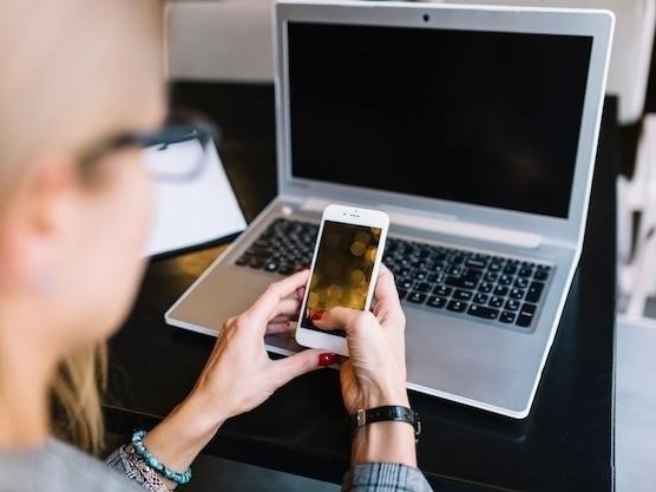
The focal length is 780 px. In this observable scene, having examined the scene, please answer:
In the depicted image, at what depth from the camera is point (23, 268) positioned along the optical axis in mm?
467

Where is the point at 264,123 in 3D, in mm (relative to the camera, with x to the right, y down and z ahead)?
(-110, -214, 1362)

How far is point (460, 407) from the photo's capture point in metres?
0.75

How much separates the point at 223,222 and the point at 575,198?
17.9 inches

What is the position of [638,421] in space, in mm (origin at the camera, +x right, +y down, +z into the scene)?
(401, 227, 1014)

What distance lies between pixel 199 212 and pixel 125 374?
0.30 meters

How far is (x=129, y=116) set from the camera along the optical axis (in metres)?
0.47

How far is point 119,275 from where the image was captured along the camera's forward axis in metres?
0.53

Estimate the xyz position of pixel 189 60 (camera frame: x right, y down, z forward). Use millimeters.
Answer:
(-290, -387, 1627)

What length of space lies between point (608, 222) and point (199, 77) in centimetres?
93

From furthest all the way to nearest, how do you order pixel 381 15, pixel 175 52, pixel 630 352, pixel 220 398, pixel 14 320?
pixel 175 52, pixel 630 352, pixel 381 15, pixel 220 398, pixel 14 320

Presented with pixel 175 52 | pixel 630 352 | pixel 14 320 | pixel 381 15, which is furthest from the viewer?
pixel 175 52

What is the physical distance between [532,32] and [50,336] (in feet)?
1.96

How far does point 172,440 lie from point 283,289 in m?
0.19

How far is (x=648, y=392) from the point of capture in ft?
3.44

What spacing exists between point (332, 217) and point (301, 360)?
0.53ft

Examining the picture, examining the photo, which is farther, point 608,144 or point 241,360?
point 608,144

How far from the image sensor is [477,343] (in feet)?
2.61

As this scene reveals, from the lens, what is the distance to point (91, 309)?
526 millimetres

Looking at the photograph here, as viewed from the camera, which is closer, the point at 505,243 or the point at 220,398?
the point at 220,398

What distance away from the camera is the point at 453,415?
0.75 metres

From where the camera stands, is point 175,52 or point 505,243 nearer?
point 505,243

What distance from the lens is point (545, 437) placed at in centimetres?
72
